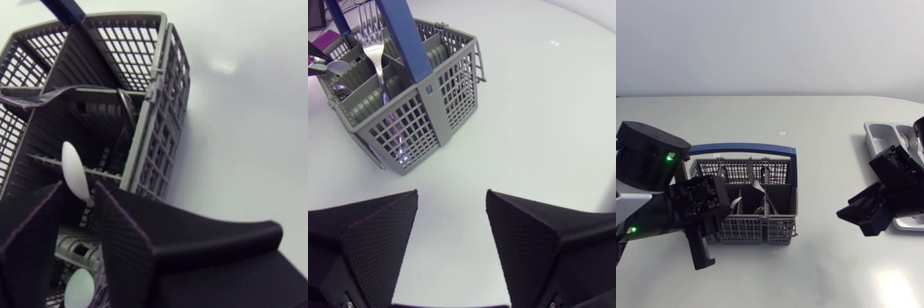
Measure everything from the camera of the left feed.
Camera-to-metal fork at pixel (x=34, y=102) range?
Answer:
151 mm
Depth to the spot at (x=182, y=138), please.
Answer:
244 mm
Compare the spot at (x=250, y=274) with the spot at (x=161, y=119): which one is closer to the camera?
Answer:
the spot at (x=250, y=274)
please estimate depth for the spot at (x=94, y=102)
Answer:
173 mm
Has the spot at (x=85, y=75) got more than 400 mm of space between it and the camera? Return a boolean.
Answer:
false
